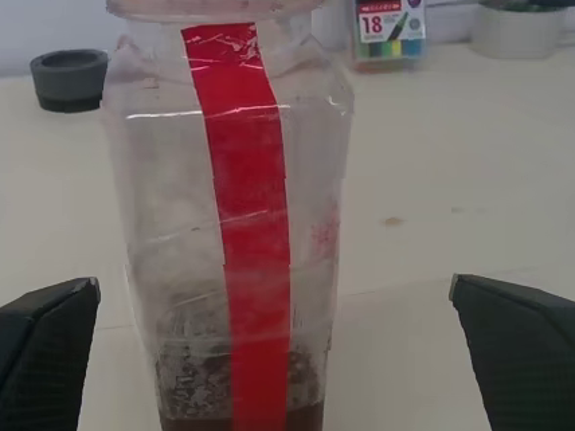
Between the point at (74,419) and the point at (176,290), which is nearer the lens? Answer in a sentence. In this photo, of the point at (176,290) and the point at (74,419), the one closer to the camera is the point at (74,419).
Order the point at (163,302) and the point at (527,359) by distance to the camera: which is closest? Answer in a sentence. Measured from the camera, the closer of the point at (163,302) and the point at (527,359) is the point at (527,359).
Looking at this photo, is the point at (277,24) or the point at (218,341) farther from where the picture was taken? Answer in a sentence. Given the point at (277,24) and the point at (218,341), the farther one from the lens is the point at (218,341).
